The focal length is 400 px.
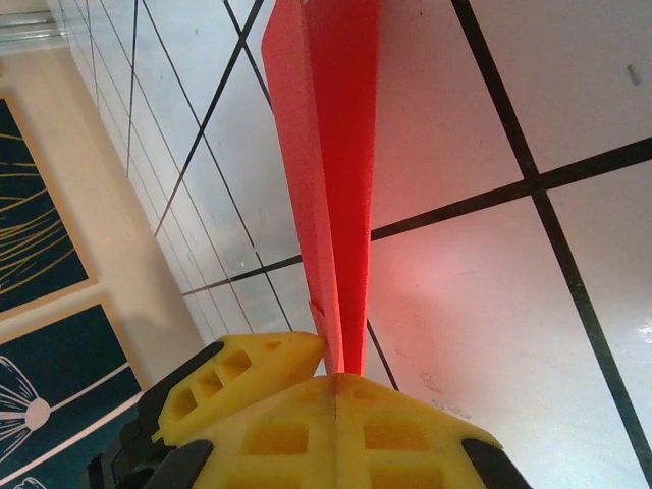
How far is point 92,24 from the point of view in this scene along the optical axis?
1.331ft

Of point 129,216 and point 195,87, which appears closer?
point 195,87

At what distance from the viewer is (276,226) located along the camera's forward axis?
0.23m

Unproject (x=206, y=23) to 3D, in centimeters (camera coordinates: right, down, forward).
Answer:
(-5.9, -11.2, 19.8)

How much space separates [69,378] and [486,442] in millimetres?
701

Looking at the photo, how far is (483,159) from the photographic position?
102 millimetres

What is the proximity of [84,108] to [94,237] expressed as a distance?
21.8 centimetres

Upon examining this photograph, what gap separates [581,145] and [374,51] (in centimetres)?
6.2

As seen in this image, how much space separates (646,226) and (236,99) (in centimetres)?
18.0

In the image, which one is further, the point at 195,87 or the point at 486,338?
the point at 195,87

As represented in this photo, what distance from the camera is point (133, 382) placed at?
63.9 cm

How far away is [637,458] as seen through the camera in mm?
99

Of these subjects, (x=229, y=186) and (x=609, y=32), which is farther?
(x=229, y=186)

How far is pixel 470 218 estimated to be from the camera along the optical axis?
0.369 feet

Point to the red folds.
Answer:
(331, 153)

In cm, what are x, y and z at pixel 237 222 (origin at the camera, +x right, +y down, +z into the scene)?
(-6.0, -1.8, 27.6)

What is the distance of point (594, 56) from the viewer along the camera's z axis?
0.07 meters

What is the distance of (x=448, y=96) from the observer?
0.336ft
